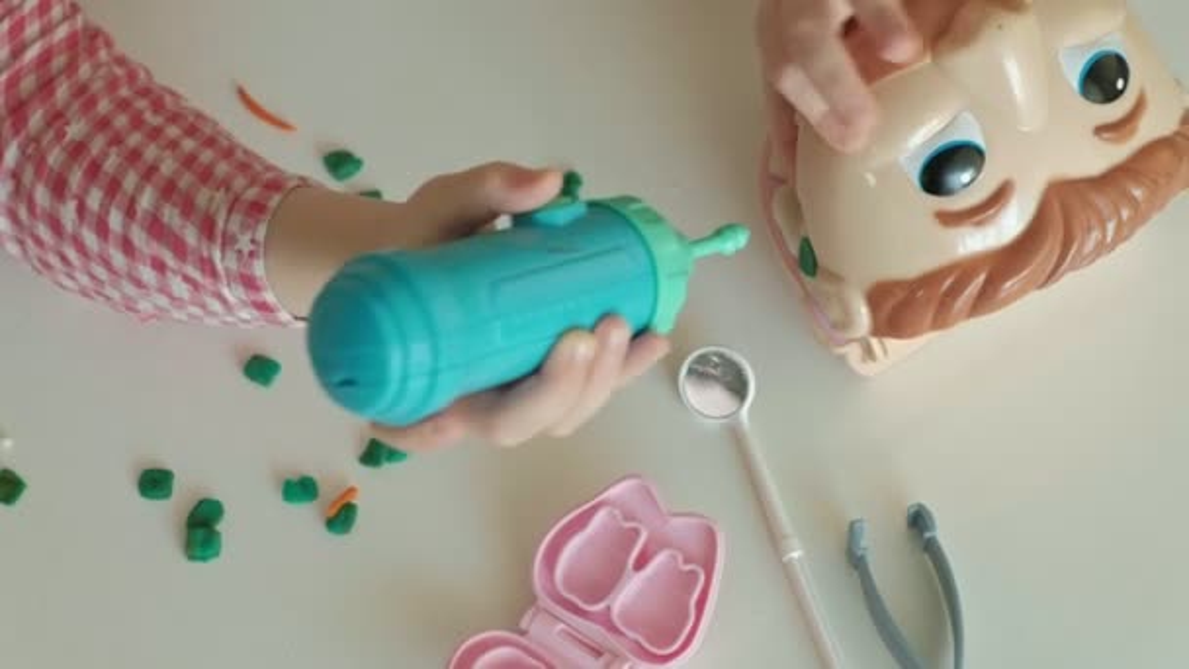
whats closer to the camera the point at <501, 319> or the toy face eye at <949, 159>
The point at <501, 319>, I think.
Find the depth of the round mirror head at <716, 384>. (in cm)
Roughly 79.4 cm from the viewpoint.
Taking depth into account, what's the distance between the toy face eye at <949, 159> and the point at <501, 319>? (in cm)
I'd say 21.7 cm.
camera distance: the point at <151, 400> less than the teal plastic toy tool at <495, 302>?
no
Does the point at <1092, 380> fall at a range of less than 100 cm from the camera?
yes
